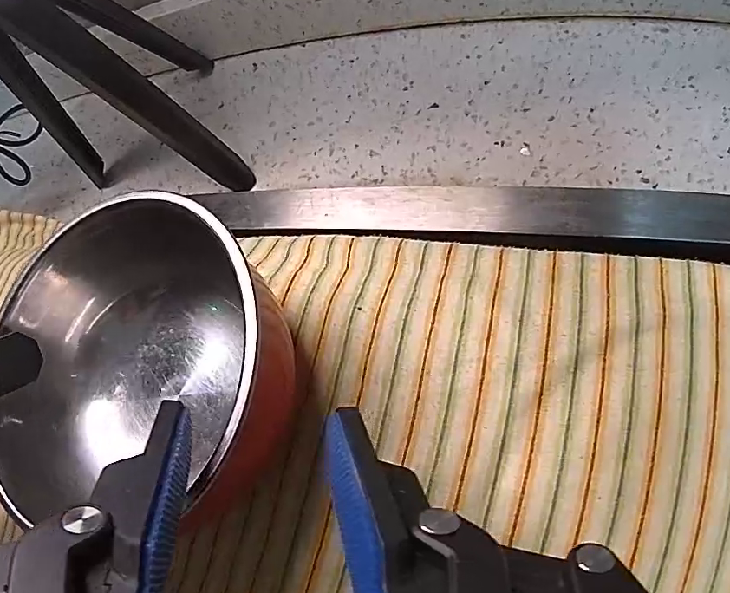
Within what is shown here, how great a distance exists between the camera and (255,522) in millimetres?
160

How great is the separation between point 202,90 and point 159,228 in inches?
6.67

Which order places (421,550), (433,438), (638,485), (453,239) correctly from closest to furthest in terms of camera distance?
1. (421,550)
2. (638,485)
3. (433,438)
4. (453,239)

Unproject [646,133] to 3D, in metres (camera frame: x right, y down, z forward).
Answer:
(0.120, -0.064, 0.193)

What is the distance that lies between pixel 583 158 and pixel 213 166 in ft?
0.538

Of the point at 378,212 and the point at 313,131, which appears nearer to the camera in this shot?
the point at 378,212

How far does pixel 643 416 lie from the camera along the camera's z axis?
136 mm

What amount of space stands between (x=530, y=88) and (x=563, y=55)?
0.086 feet

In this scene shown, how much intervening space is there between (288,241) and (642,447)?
15.1 centimetres

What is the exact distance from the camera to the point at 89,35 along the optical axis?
177 mm

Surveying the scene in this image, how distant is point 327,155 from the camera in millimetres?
242

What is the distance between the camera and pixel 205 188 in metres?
0.260

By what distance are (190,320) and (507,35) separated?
19.4 centimetres

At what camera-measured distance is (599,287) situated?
155mm

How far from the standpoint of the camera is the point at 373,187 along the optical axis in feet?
0.739

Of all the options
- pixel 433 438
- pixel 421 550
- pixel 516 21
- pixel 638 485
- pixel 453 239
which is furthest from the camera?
pixel 516 21

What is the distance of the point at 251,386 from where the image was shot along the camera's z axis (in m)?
0.114

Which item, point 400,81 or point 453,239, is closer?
point 453,239

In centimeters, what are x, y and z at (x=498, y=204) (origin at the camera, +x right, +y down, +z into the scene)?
(5.3, -3.5, 20.1)

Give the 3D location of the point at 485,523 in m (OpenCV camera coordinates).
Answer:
(0.037, 0.063, 0.140)

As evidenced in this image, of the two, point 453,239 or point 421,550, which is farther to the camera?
point 453,239

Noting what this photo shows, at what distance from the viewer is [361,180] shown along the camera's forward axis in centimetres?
23.1

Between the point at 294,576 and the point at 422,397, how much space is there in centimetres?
6.9
